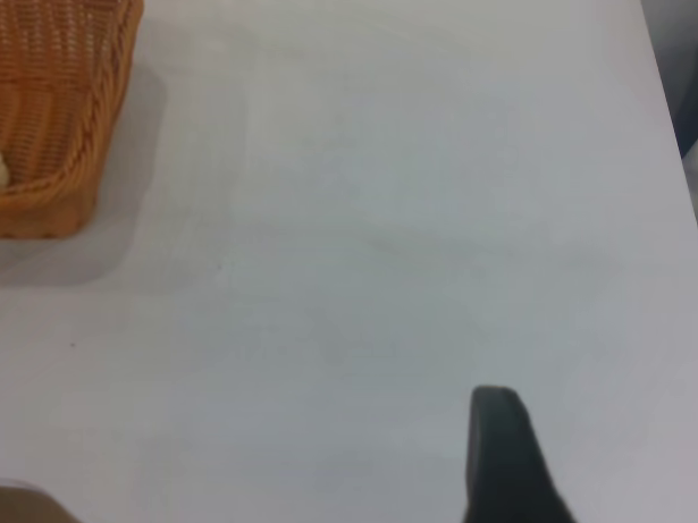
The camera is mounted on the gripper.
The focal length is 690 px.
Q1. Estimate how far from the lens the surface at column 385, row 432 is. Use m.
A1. roughly 0.425 metres

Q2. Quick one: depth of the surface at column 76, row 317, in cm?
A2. roughly 44.3 centimetres

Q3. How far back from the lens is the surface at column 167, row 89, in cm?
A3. roughly 54.9 centimetres

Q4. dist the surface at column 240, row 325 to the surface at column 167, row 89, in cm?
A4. roughly 21.6 centimetres

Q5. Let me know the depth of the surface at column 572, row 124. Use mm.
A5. roughly 575 millimetres

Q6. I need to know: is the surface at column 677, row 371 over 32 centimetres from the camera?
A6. yes

